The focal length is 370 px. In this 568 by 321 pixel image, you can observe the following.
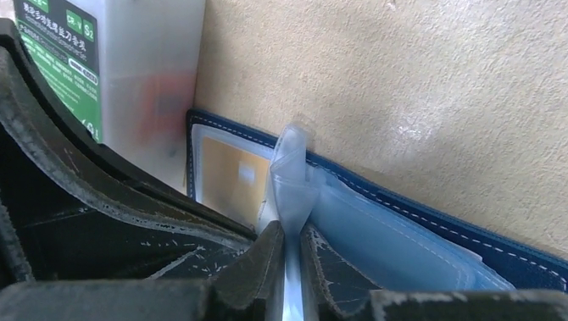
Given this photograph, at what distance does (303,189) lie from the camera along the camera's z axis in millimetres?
130

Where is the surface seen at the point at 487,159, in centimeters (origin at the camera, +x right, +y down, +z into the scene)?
(5.7, 0.0, 10.0)

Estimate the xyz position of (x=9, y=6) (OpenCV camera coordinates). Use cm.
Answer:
(-21.2, -11.9, 29.3)

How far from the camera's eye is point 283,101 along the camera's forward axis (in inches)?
5.58

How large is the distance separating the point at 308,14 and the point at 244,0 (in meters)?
0.030

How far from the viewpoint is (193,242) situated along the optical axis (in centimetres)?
13.3

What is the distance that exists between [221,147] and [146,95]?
38mm

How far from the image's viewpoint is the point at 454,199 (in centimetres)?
10.9

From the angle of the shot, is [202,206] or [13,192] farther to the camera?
[202,206]

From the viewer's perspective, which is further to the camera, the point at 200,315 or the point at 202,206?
the point at 202,206

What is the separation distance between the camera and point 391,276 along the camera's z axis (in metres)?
0.118

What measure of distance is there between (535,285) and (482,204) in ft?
0.084

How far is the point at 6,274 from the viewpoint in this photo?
0.276ft

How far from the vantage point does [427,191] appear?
114mm

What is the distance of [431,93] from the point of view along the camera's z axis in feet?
0.344

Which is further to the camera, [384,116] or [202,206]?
[202,206]

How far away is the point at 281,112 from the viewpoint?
0.472 feet

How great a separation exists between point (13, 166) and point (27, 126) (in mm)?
12

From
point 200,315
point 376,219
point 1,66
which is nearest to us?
point 200,315

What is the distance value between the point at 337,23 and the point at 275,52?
28mm

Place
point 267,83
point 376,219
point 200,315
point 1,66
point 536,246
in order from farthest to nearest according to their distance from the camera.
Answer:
1. point 267,83
2. point 376,219
3. point 536,246
4. point 1,66
5. point 200,315

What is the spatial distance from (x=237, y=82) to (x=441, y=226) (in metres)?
0.096

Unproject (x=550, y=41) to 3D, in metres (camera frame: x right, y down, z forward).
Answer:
(0.063, -0.028, 0.084)
